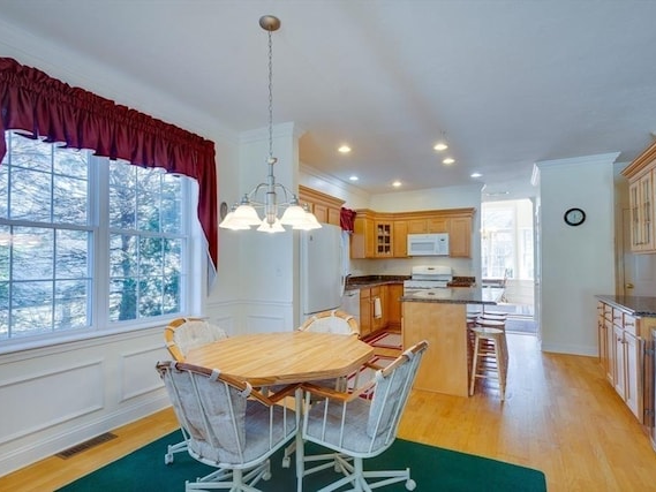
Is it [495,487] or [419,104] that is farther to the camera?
[419,104]

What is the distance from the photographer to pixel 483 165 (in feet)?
17.6

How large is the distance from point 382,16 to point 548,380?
390 centimetres

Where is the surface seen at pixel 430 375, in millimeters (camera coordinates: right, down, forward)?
(1043, 1309, 3592)

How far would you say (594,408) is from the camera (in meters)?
3.10

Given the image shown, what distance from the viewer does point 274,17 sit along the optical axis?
210 centimetres

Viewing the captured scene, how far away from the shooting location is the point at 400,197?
747 cm

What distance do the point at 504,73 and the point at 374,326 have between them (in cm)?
456

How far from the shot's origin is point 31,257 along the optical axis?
2459 mm

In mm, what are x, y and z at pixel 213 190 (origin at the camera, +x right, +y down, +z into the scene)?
(-1124, -547, 3571)

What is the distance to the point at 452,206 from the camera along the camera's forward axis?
6934 mm

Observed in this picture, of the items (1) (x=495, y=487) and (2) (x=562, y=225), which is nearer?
(1) (x=495, y=487)

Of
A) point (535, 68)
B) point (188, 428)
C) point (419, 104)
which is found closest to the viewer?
point (188, 428)

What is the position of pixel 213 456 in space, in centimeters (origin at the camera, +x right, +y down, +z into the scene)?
(-53, 98, 168)

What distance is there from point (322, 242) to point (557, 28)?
9.48 feet

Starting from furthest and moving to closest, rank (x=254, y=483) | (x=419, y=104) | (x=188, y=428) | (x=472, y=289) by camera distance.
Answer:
(x=472, y=289)
(x=419, y=104)
(x=254, y=483)
(x=188, y=428)

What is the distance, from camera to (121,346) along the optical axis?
2871mm

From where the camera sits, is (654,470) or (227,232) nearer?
(654,470)

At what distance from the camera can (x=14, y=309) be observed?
93.2 inches

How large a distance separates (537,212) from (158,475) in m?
5.96

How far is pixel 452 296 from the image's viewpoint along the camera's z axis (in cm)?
381

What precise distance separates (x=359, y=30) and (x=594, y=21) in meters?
1.40

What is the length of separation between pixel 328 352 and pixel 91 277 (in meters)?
1.92
